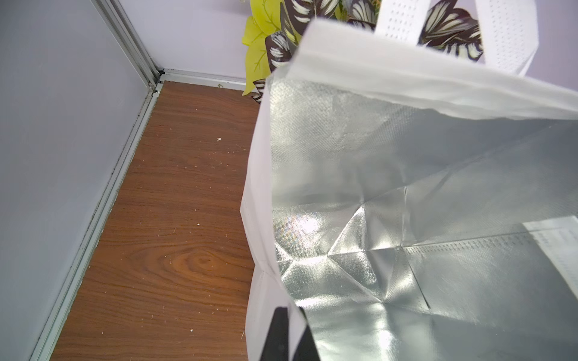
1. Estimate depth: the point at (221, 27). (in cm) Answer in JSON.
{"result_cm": 41.2}
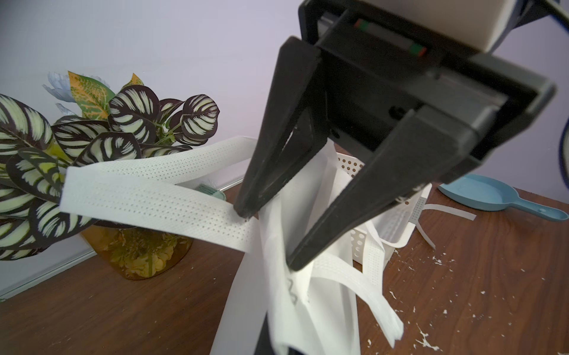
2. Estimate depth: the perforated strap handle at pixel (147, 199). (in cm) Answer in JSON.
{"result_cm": 9.5}
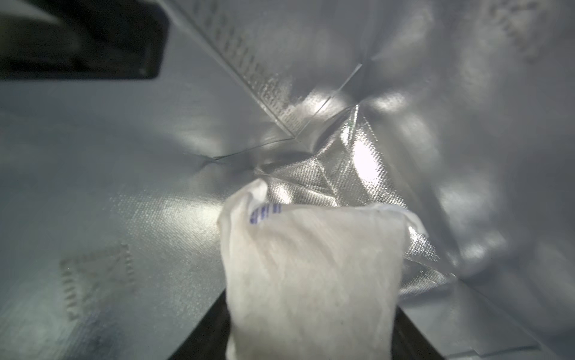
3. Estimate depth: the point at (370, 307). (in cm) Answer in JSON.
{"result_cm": 6.0}
